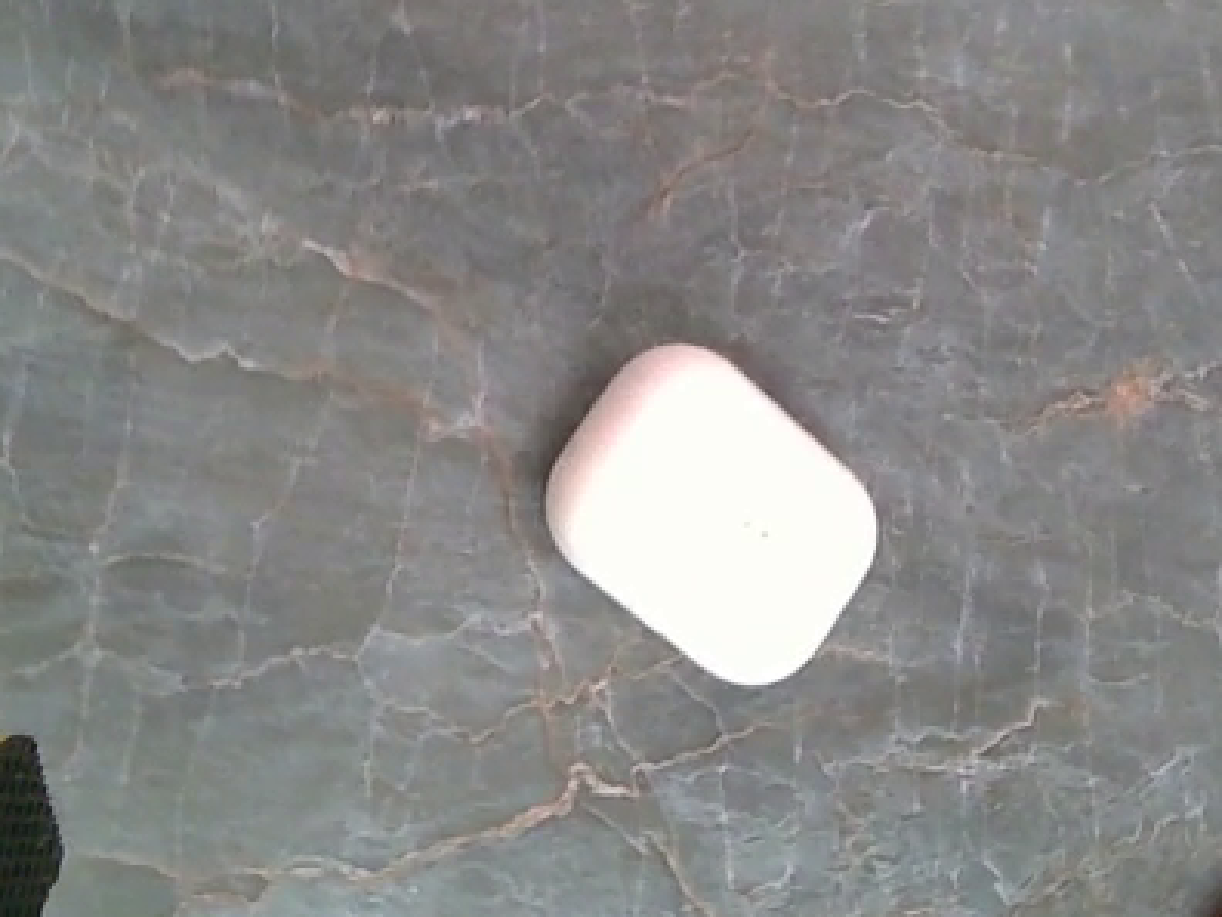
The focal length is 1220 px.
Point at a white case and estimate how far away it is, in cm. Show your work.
Position in the image: (711, 514)
Edge pixels: (636, 618), (789, 417)
Size in pixels = sqrt((789 - 636)^2 + (618 - 417)^2) = 253 px
Actual size: about 4.4 cm
Depth = focal length * actual size / size in pixels = 1220 * 4.4 / 253 = 21.2 cm
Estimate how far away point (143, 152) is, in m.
0.187
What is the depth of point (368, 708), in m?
0.199
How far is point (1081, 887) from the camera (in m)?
0.262
